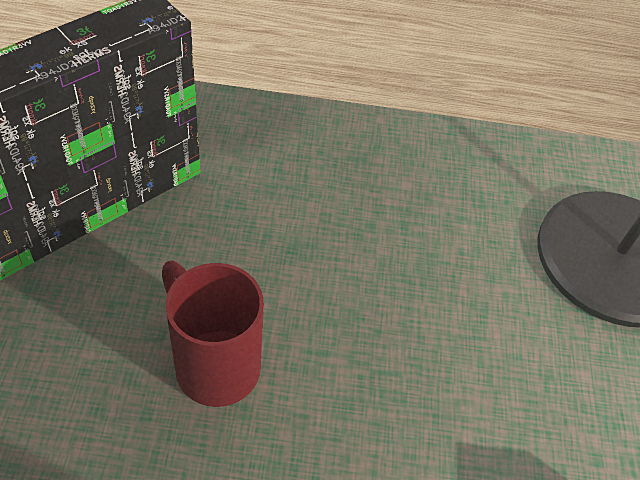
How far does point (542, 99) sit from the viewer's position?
2198mm

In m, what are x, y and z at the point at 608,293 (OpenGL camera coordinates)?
(0.262, -0.049, -0.680)

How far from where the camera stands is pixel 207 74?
84.23 inches

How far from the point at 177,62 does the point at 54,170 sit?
0.134m

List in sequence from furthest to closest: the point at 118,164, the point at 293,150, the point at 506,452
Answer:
the point at 293,150
the point at 118,164
the point at 506,452

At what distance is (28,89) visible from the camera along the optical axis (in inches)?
21.23

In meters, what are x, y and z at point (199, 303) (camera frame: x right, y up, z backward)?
(-0.096, -0.050, -0.595)

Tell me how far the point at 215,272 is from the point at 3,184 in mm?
181

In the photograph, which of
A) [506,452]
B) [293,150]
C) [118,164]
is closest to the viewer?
[506,452]

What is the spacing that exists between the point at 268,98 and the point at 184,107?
0.562ft

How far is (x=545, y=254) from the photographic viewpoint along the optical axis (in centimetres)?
70.4

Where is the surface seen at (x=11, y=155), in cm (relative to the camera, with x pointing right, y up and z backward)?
(-23.4, 6.4, -56.9)

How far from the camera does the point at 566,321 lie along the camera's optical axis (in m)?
0.679

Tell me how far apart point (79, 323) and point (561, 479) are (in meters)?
0.414

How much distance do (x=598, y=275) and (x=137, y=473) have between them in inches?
17.24

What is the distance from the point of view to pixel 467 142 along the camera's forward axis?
31.71 inches

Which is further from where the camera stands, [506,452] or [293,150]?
[293,150]

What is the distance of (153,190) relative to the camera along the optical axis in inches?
28.14

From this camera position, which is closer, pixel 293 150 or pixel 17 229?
pixel 17 229

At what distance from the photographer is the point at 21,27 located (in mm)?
2192

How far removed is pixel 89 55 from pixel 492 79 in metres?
1.835

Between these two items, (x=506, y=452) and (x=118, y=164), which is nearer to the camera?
(x=506, y=452)

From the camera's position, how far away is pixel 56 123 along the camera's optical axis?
57.8 centimetres
